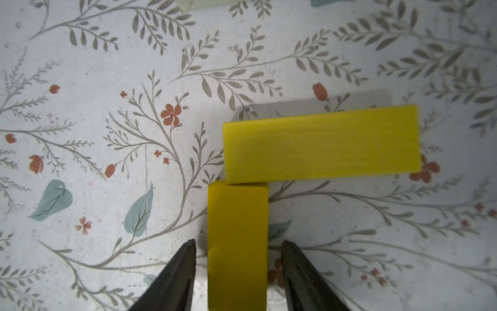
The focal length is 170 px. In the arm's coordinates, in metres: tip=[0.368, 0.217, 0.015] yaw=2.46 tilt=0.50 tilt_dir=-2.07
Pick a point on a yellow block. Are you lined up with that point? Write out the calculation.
Yellow block: at (237, 216)
Where the gripper would land: (242, 252)
Error right in the picture ≈ -0.002 m
Error up in the picture ≈ 0.022 m
Picture right, in the arm's axes = (cos(yaw), sin(yaw)) = (cos(2.46), sin(2.46)) = (-0.777, 0.630)
Picture up, in the arm's axes = (-sin(yaw), cos(yaw)) = (-0.630, -0.777)
Move = error right × picture right + error up × picture up = -0.002 × (-0.777, 0.630) + 0.022 × (-0.630, -0.777) = (-0.012, -0.018) m
Goal = tip + move = (0.368, 0.217) + (-0.012, -0.018) = (0.356, 0.199) m
Distance to move = √((-0.012)² + (-0.018)²) = 0.022 m
Lined up (within 0.02 m)? 0.022 ≥ 0.02, so no
